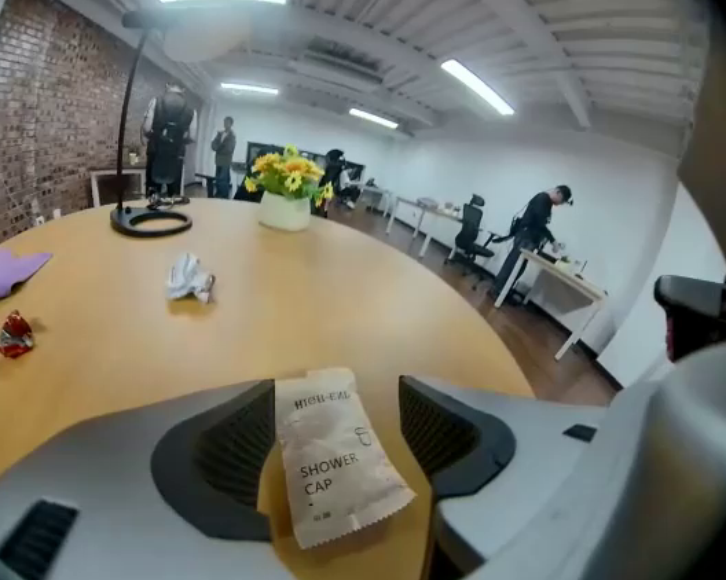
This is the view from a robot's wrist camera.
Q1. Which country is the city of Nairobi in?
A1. Nairobi is in Kenya.

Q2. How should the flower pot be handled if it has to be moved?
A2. Hold the pot firmly and keep it upright

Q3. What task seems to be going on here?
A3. Picking up a small packet from a table

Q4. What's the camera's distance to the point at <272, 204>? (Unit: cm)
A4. 40.5cm

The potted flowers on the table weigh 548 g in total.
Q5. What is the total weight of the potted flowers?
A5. 548 g

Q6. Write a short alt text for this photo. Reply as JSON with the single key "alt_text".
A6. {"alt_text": "Gripper jaws on either side of a shower cap packet on a round wooden table, with a pot of yellow flowers and people in the room behind"}

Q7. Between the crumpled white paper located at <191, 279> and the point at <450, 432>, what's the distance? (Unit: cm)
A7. 25.2cm

